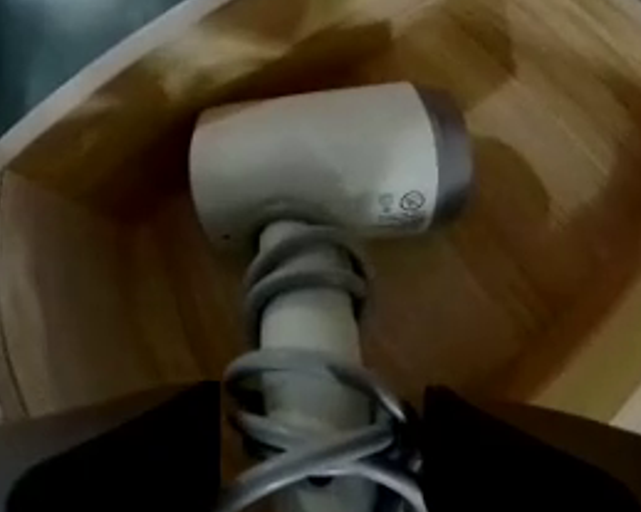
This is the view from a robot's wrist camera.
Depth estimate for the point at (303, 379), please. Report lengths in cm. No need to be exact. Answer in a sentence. In this image, the depth of the point at (303, 379) is roughly 10 centimeters.
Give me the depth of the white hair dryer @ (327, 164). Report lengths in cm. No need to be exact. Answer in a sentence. The white hair dryer @ (327, 164) lies at roughly 15 centimeters from the camera.
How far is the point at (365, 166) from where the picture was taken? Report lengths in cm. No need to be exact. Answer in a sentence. The point at (365, 166) sits 15 centimeters from the camera.
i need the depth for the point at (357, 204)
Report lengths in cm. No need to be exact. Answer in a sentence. The camera sees the point at (357, 204) at a depth of 15 centimeters.
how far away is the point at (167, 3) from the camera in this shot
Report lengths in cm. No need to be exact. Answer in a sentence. Relative to the camera, the point at (167, 3) sits at a depth of 92 centimeters.
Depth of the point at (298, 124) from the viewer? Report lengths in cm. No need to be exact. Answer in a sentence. The point at (298, 124) lies at roughly 15 centimeters from the camera.
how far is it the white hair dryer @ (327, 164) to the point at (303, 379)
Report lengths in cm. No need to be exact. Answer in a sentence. The estimated distance from the point at (303, 379) to the white hair dryer @ (327, 164) is 8 centimeters.
